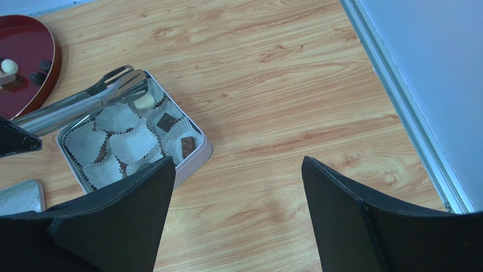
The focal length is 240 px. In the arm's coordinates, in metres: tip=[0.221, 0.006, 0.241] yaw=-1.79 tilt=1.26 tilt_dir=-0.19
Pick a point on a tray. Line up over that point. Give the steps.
Tray: at (200, 155)
Spot straight below the gripper: (256, 204)
Gap right in the image ≈ -0.079 m
Gap up in the image ≈ 0.068 m
Image right, in the arm's axes = (cos(yaw), sin(yaw)) = (cos(-1.79), sin(-1.79)) = (-0.217, -0.976)
Image up, in the arm's axes = (-sin(yaw), cos(yaw)) = (0.976, -0.217)
Move = gap right × image right + gap up × image up = -0.079 × (-0.217, -0.976) + 0.068 × (0.976, -0.217) = (0.084, 0.062) m
Target = tip + move = (0.221, 0.006) + (0.084, 0.062) = (0.305, 0.068) m
Distance to move = √(0.084² + 0.062²) = 0.104 m
Lined up before the move (within 0.02 m)? 0.104 ≥ 0.02, so no
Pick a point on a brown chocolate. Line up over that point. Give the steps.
Brown chocolate: at (186, 142)
Spot straight below the gripper: (256, 204)
Gap right in the image ≈ -0.109 m
Gap up in the image ≈ 0.097 m
Image right, in the arm's axes = (cos(yaw), sin(yaw)) = (cos(-1.79), sin(-1.79)) = (-0.217, -0.976)
Image up, in the arm's axes = (-sin(yaw), cos(yaw)) = (0.976, -0.217)
Move = gap right × image right + gap up × image up = -0.109 × (-0.217, -0.976) + 0.097 × (0.976, -0.217) = (0.118, 0.085) m
Target = tip + move = (0.221, 0.006) + (0.118, 0.085) = (0.339, 0.091) m
Distance to move = √(0.118² + 0.085²) = 0.145 m
Lined up before the move (within 0.02 m)? 0.145 ≥ 0.02, so no
